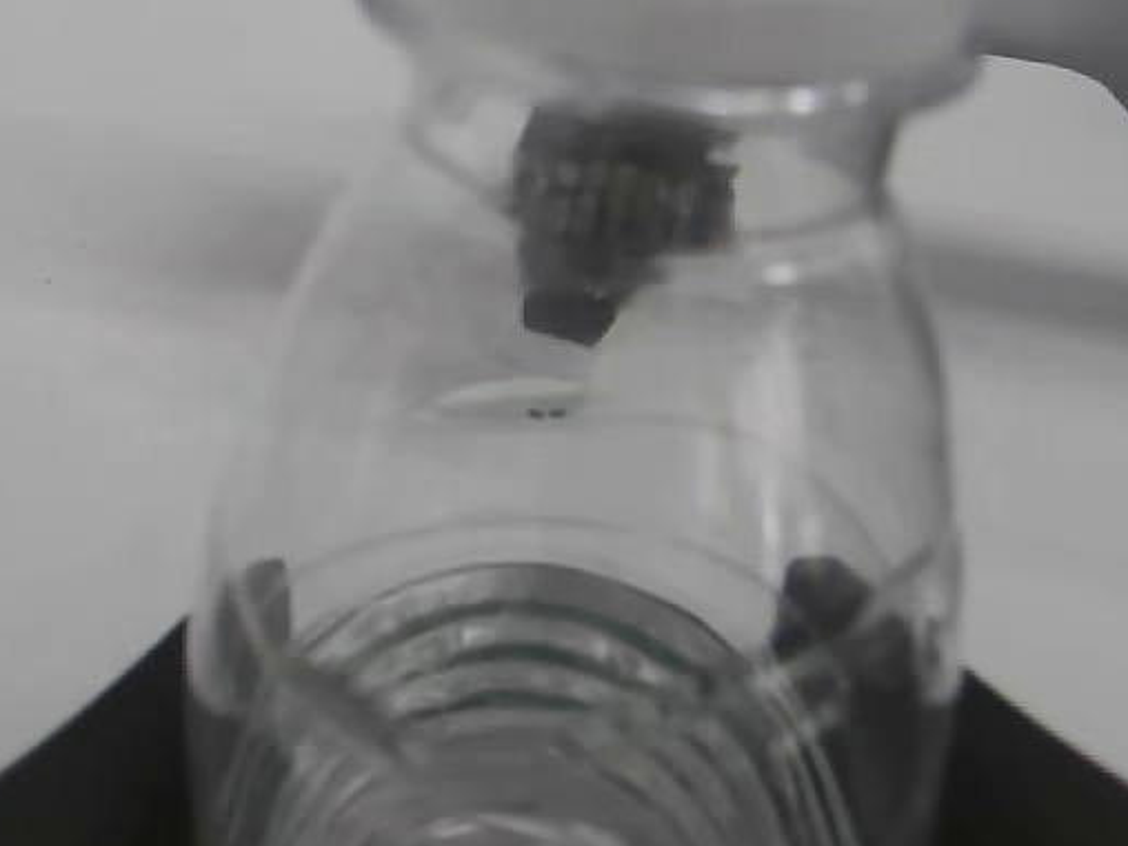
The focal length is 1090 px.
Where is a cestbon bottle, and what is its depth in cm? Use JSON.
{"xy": [580, 491], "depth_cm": 25.6}
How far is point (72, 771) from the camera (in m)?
0.08
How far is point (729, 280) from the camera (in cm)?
35.8
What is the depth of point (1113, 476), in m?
0.29
